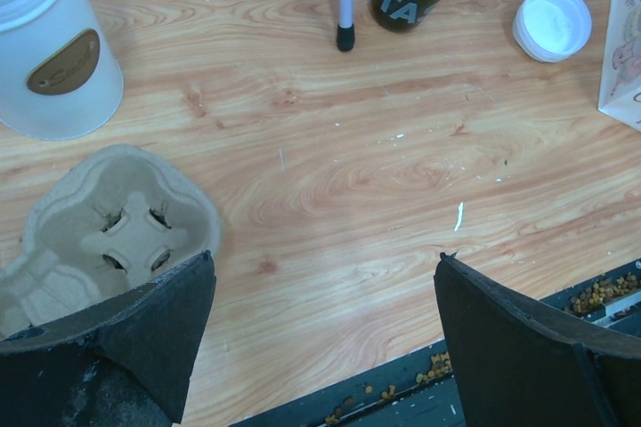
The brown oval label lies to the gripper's left.
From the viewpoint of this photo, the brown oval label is 25.9 cm away.
